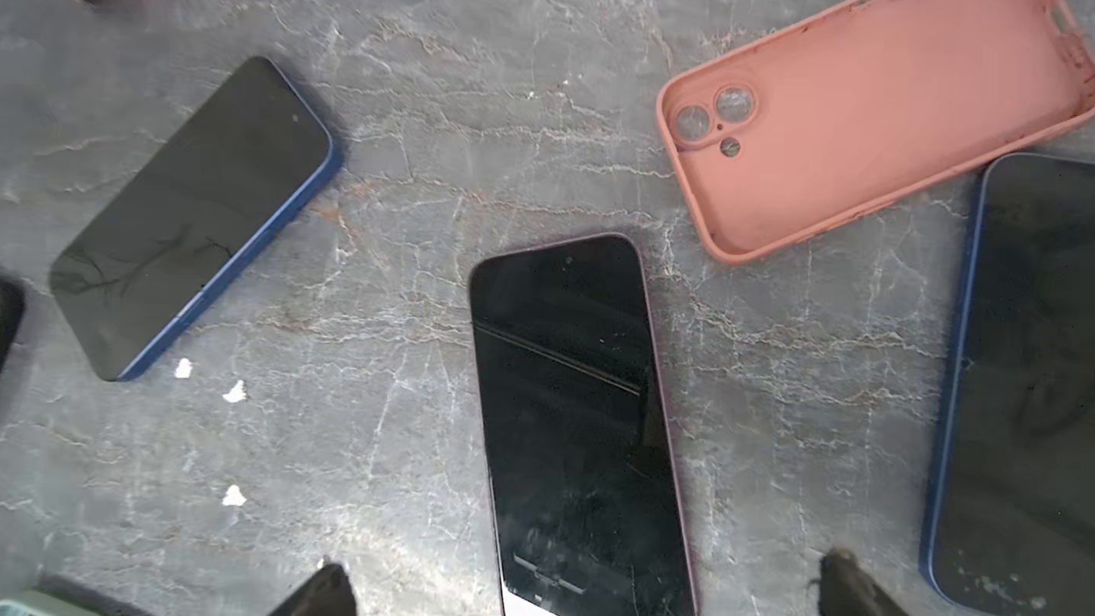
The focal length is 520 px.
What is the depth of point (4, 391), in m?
0.25
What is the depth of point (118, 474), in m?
0.23
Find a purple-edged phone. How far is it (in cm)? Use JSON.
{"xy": [579, 445], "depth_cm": 19.8}
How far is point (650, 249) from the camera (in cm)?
21.1
